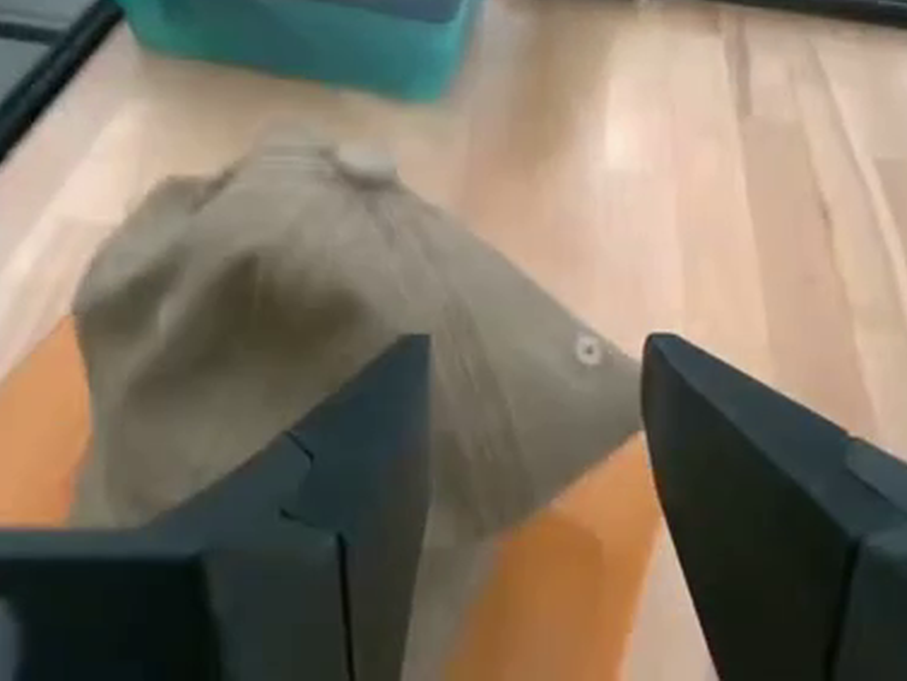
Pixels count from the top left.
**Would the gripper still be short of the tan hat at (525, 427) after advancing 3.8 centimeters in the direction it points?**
Yep

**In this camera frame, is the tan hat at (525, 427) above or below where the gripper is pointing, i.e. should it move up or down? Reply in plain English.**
Down, toward the tan hat at (525, 427).

